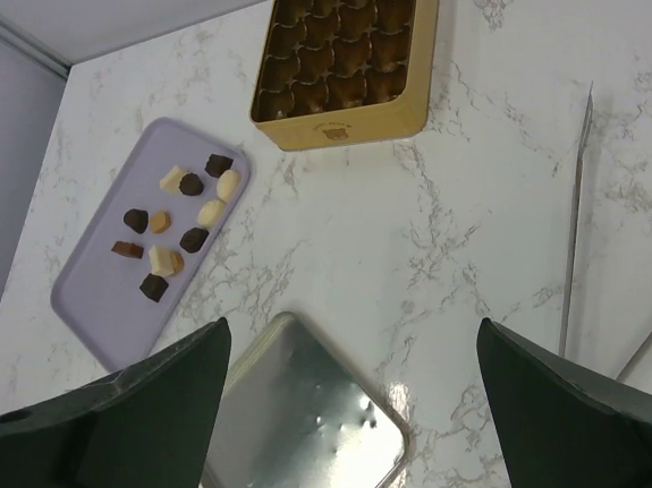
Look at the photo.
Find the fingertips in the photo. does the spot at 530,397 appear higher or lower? Lower.
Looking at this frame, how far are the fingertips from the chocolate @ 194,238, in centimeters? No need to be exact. 42 centimeters.
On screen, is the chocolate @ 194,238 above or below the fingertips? Above.
